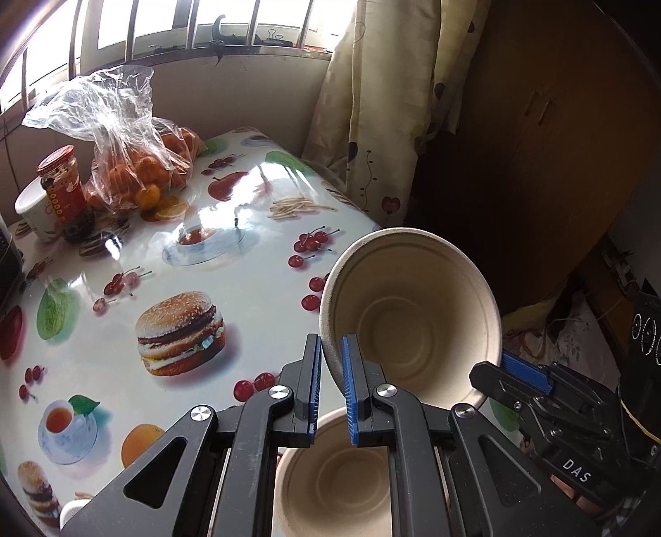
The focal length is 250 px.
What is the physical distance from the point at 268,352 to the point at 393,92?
1.601ft

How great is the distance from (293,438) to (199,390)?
0.537ft

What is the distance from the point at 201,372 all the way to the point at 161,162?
0.977 ft

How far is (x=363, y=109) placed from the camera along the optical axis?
0.417 metres

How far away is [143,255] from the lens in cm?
25.2

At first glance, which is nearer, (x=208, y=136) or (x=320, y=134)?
(x=208, y=136)

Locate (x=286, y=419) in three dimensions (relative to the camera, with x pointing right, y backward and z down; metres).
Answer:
(-0.014, -0.072, 0.046)

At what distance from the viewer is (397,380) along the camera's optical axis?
169mm

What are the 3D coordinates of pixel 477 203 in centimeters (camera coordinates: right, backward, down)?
(52.9, -76.5, -26.3)

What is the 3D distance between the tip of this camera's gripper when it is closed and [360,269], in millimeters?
57

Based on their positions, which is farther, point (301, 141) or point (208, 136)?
point (301, 141)

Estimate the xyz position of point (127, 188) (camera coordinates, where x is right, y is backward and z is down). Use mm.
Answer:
(-285, -260, -127)

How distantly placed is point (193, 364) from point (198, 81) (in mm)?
554

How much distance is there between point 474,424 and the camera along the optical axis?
0.057 m

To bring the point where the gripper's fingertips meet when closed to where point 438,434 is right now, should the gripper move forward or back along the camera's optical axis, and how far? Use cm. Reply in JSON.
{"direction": "back", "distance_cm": 6.7}

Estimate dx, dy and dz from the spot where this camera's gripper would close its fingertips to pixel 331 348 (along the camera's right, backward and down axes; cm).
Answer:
(0.2, 0.6, 0.1)

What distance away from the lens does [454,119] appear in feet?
2.266

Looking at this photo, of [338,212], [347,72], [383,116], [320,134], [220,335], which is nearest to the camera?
[220,335]

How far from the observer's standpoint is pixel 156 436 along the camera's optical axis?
5.76 inches

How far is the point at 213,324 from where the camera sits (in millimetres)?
227

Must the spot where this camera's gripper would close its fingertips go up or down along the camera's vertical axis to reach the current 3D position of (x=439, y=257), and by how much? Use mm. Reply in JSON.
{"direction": "up", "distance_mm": 49}

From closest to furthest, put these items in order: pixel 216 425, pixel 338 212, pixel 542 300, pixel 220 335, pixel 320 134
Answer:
pixel 216 425 → pixel 220 335 → pixel 338 212 → pixel 320 134 → pixel 542 300

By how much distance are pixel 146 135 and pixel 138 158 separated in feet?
0.140

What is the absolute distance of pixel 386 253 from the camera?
0.169m

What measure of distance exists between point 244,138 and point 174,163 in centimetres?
20.1

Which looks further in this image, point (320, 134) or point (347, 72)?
point (320, 134)

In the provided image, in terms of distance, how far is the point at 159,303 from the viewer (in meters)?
0.223
